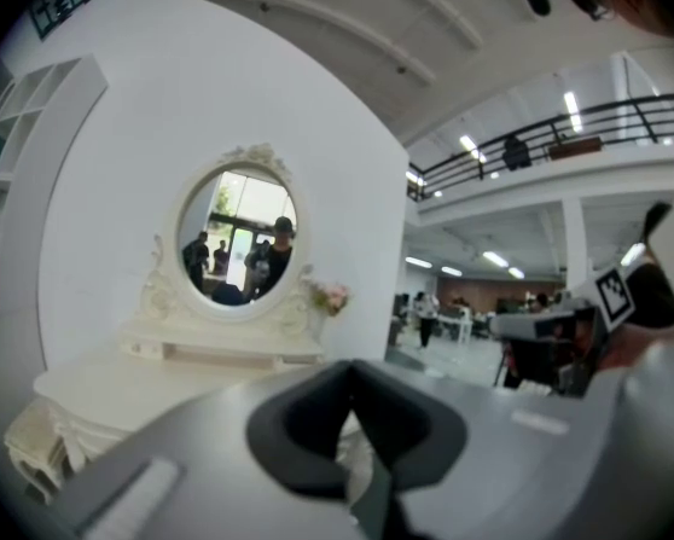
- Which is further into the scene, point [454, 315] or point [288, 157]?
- point [454, 315]
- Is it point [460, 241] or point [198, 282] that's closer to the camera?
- point [198, 282]
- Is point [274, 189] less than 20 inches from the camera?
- no
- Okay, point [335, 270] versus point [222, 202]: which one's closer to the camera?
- point [222, 202]
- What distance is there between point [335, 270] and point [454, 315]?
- about 212.3 inches
